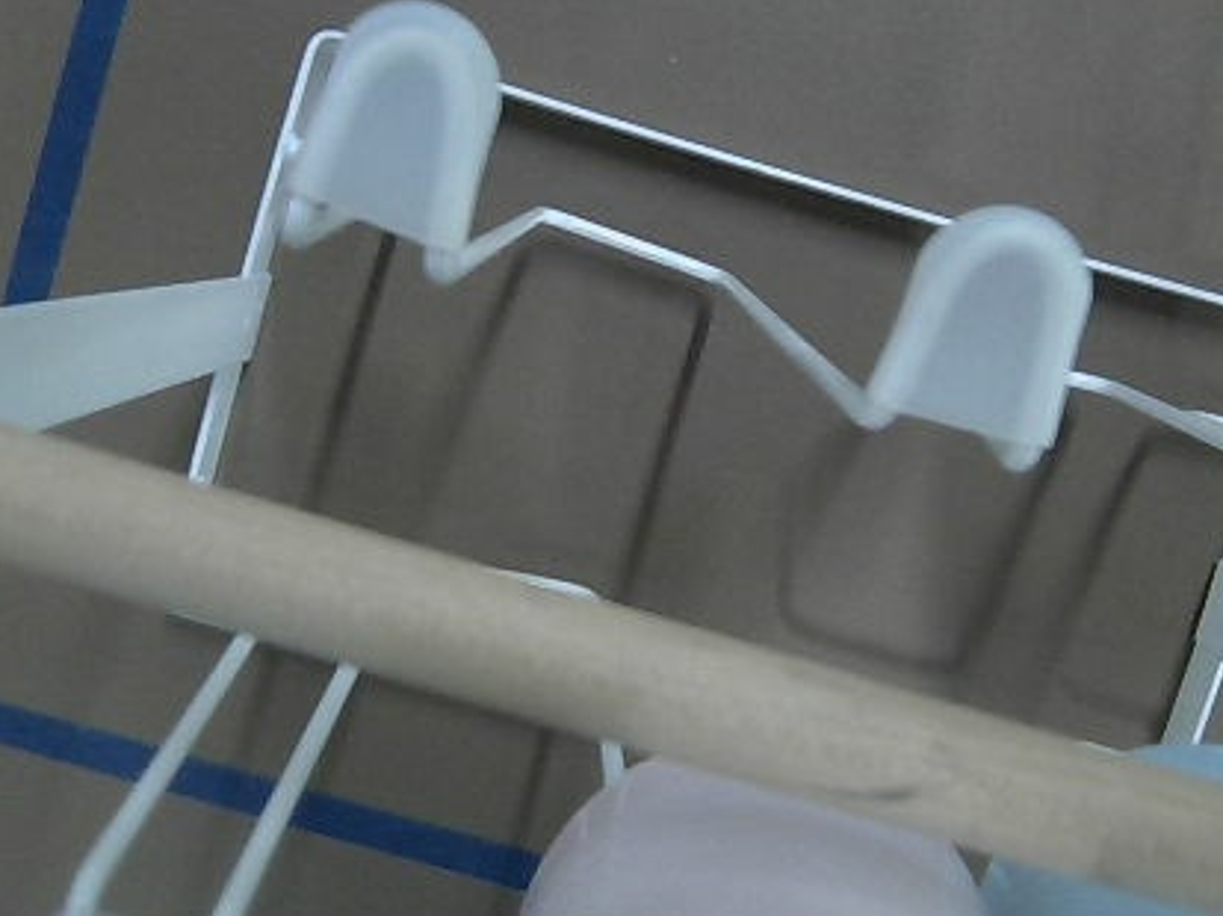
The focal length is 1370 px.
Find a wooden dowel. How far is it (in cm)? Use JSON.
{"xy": [84, 515], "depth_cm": 13.6}
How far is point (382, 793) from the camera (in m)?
0.317
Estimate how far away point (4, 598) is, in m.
0.314
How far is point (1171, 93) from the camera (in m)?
0.302
